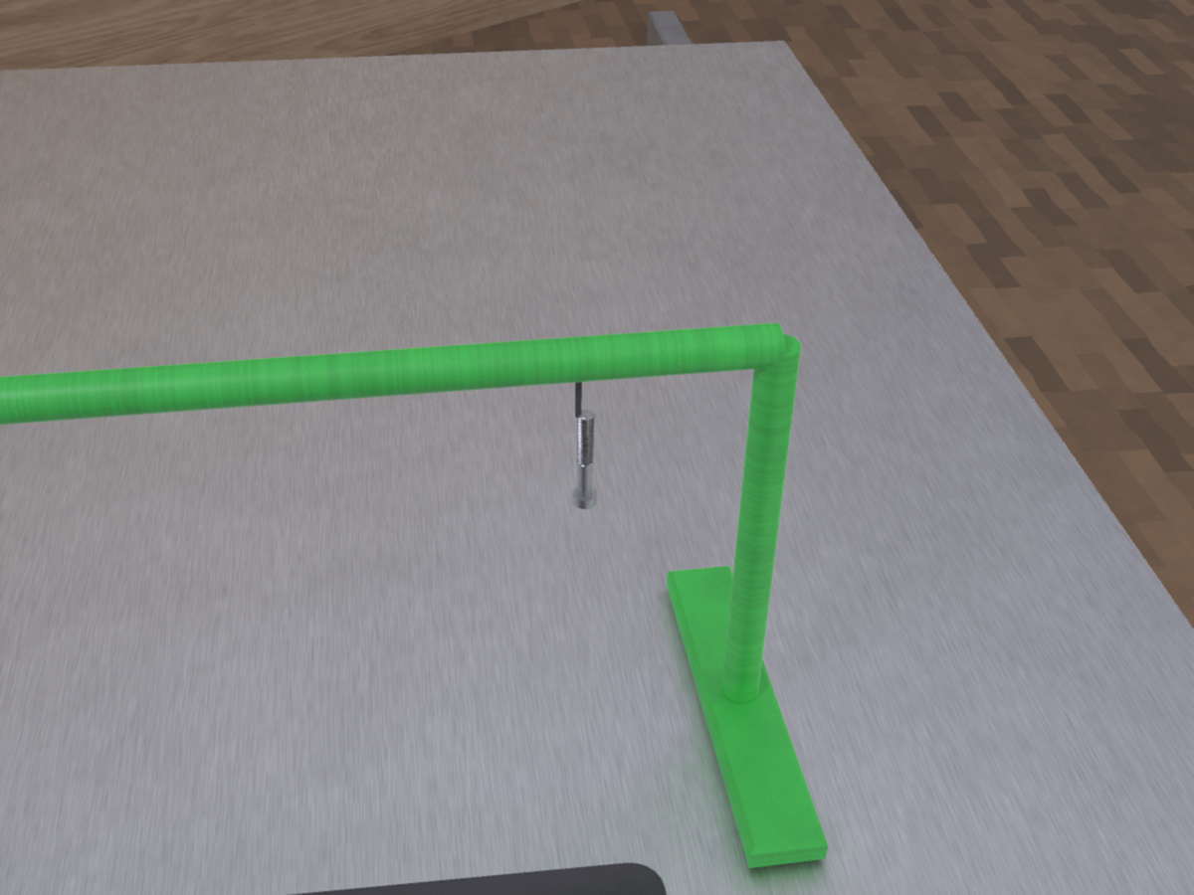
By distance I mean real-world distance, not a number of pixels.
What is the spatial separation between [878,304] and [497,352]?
455mm

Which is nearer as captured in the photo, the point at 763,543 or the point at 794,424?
the point at 763,543

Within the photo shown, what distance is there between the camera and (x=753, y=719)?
0.578 metres

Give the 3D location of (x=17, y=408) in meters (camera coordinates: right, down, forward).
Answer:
(-0.184, -0.012, 0.446)

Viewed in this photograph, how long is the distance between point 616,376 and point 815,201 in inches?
21.48

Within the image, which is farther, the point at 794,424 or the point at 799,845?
the point at 794,424

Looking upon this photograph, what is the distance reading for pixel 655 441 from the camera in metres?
0.751

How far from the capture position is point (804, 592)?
0.658m

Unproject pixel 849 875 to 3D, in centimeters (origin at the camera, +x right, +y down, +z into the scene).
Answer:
(9.5, 16.2, 53.1)

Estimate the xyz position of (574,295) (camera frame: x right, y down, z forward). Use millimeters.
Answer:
(-14, -94, 871)

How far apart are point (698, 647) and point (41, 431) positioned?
379mm

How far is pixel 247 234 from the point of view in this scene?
0.928 meters

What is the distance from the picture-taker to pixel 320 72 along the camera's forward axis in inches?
45.33

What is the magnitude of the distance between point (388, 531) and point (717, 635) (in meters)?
0.175

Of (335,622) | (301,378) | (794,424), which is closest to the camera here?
(301,378)

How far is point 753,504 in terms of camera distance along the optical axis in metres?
0.521

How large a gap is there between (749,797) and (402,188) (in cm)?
57.6

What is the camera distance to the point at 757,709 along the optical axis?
1.909ft

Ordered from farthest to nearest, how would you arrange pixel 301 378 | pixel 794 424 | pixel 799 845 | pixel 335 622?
1. pixel 794 424
2. pixel 335 622
3. pixel 799 845
4. pixel 301 378

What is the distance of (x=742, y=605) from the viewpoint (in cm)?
55.2

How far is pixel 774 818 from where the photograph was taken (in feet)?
1.762

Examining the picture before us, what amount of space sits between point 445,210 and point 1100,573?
1.643ft

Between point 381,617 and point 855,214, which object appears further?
point 855,214
